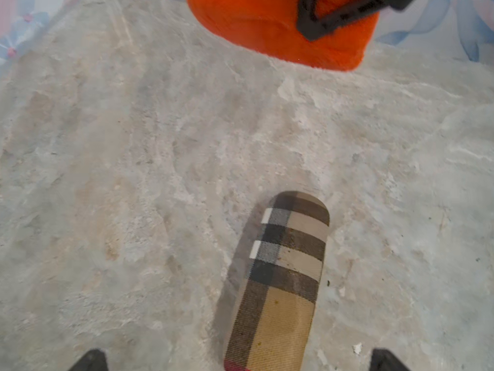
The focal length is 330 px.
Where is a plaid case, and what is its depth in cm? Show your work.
Location: (278, 293)
Edge pixels: (244, 286), (314, 303)
Apparent span = sqrt((314 - 244)^2 + (303 - 286)^2) = 72 px
Real span: about 5.6 cm
Distance = focal length * real span / apparent span = 330 * 5.6 / 72 = 25.7 cm
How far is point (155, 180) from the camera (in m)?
0.36
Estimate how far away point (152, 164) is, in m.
0.38
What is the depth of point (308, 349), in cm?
27.2
